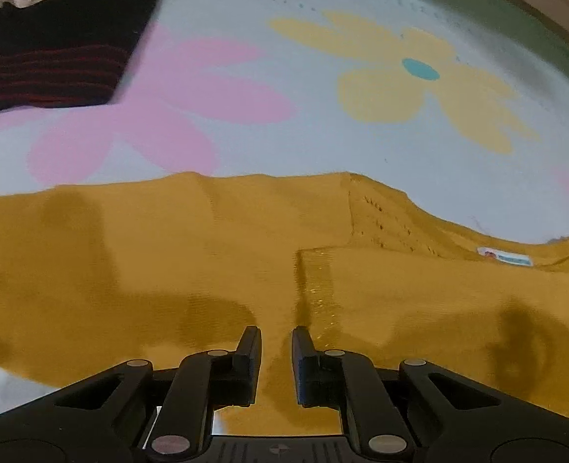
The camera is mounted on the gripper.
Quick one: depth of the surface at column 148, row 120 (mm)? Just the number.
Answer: 258
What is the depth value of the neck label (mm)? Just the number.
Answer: 257
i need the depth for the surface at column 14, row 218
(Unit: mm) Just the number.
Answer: 191
